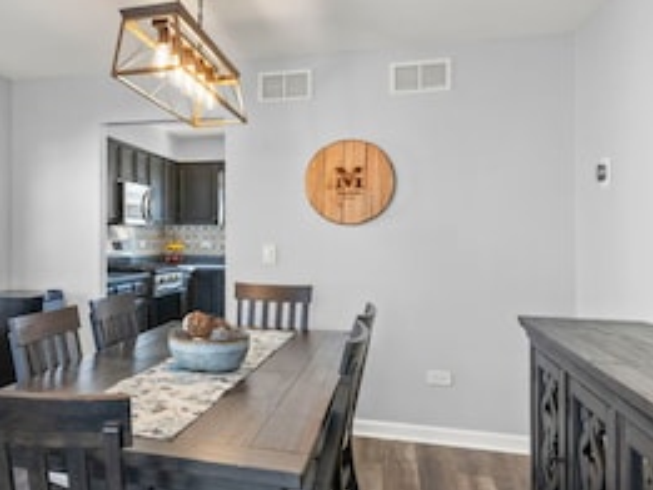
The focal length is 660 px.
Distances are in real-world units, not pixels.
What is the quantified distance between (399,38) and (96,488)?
10.5ft

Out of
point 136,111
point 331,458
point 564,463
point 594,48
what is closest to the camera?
point 331,458

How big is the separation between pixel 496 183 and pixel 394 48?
1.03 metres

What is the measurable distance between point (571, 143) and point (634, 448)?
2.70 meters

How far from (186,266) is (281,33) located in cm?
347

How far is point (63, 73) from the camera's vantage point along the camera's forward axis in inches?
177

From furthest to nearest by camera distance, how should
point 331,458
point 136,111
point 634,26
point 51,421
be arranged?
1. point 136,111
2. point 634,26
3. point 331,458
4. point 51,421

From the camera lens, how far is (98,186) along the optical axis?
4.52 metres

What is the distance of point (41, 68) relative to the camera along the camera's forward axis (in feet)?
14.2

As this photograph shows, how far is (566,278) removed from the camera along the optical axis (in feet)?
13.9

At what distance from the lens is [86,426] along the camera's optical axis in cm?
118

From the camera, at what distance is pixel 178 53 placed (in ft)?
7.54

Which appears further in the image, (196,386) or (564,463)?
(564,463)

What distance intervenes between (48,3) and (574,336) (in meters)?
2.75

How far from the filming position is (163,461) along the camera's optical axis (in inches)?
58.2

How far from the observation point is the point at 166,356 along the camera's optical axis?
2.63 m

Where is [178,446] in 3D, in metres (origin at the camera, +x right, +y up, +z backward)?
(-0.36, -0.49, -1.55)

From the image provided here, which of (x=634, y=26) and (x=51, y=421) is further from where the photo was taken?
(x=634, y=26)

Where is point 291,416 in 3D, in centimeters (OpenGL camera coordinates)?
(-12, -48, -190)

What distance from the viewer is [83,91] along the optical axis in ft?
14.9

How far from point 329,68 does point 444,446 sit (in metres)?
2.45

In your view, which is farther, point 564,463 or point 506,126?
point 506,126

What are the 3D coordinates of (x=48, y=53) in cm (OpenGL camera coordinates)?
(-179, 124, -397)
